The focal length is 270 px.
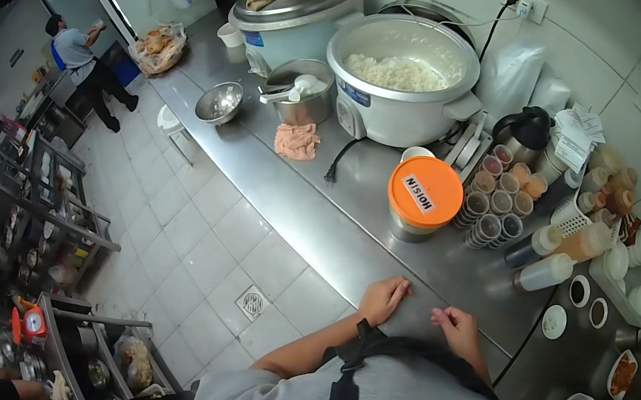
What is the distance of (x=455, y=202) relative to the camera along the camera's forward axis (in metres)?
0.458

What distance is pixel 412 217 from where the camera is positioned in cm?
46.9

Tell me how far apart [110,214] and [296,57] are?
6.716ft

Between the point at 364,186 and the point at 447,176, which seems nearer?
the point at 447,176

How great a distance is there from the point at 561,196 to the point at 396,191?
0.468m

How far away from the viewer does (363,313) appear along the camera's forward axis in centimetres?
50.7

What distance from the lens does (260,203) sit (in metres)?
0.713

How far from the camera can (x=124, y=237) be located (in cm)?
164.9

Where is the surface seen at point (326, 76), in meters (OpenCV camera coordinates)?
(0.014, -0.353, 0.723)

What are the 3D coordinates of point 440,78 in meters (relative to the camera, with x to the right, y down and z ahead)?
(0.336, -0.349, 0.668)

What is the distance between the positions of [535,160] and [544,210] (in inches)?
6.25

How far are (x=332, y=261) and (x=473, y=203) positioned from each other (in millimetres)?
334

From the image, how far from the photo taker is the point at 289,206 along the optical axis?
687mm

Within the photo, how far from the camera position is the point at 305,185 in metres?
0.700

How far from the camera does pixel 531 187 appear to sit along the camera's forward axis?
499 millimetres

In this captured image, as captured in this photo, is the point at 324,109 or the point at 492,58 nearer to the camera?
the point at 492,58

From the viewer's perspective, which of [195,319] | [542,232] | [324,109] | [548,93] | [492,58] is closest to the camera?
[542,232]

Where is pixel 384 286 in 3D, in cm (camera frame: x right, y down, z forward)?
(12.4, 17.1, 51.0)

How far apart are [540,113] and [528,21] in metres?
0.261

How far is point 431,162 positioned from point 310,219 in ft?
1.026

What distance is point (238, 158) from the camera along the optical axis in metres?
0.797

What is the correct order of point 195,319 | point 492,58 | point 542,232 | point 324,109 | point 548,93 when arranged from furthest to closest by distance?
1. point 195,319
2. point 324,109
3. point 492,58
4. point 548,93
5. point 542,232

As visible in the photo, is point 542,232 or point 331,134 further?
point 331,134
